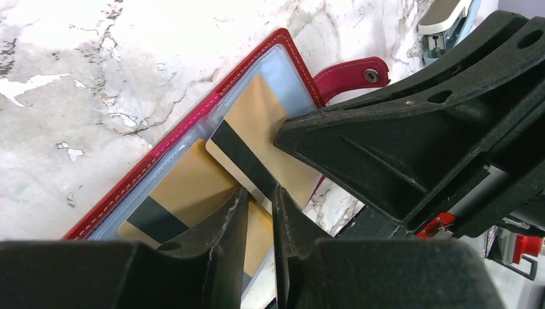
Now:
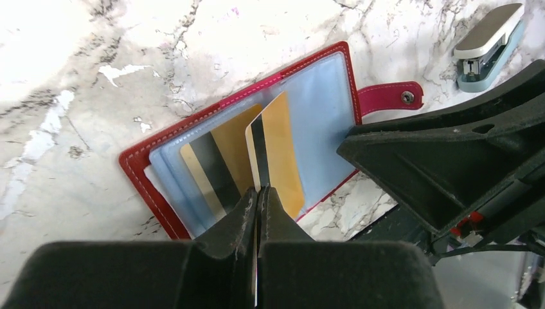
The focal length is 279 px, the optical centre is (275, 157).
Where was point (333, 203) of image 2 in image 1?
[314, 202]
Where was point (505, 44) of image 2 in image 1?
[465, 16]
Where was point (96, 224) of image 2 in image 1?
hidden
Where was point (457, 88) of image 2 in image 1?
[424, 65]
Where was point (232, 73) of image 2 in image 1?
[182, 72]
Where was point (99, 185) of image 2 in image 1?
[20, 237]
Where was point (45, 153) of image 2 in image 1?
out of view
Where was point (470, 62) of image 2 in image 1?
[435, 37]
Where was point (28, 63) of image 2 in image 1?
out of view
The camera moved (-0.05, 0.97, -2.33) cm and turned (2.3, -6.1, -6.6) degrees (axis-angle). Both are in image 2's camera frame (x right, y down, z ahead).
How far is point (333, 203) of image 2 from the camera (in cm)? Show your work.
Match in image 1: (314, 202)
Lens distortion: small
Corrected for the turn = (314, 202) rotated by (-2.3, 6.1, 6.6) degrees = (339, 221)
Disparity in y = 221 − 203 = 18 px
Pixels from centre = 221 − 157 = 64 px
Depth = (focal length × move down − pixels from centre × move ahead) ÷ disparity = (279 × 0.97 − 64 × (-2.33)) ÷ 18 = (270.63 − (-149.12)) ÷ 18 = 419.75 ÷ 18 = 23.3 cm
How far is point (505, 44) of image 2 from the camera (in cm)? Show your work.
Match in image 1: (465, 16)
Lens distortion: small
Corrected for the turn = (465, 16) rotated by (-2.3, 6.1, 6.6) degrees = (524, 44)
Disparity in x = 524 − 505 = 19 px
Pixels from centre = 524 − 275 = 249 px
Depth = (focal length × move right − pixels from centre × move ahead) ÷ disparity = (279 × (-0.05) − 249 × (-2.33)) ÷ 19 = (-13.95 − (-580.17)) ÷ 19 = 566.22 ÷ 19 = 29.8 cm
